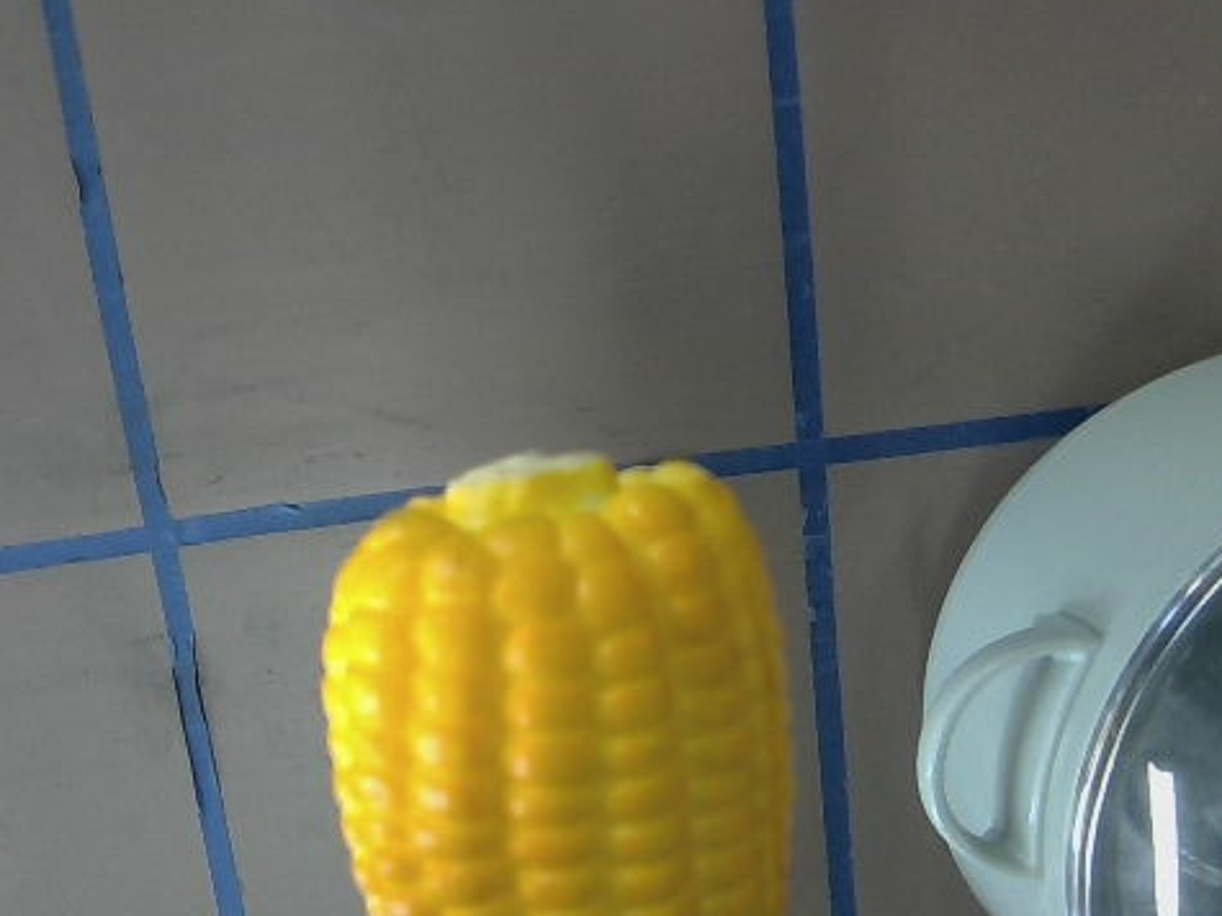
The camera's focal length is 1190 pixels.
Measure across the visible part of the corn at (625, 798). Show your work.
True size: about 4.6 cm
Edges: (338, 798), (791, 798)
Apparent size = 791 - 338 = 453 px
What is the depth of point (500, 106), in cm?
40.4
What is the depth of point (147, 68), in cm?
40.4
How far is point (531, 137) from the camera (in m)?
0.41
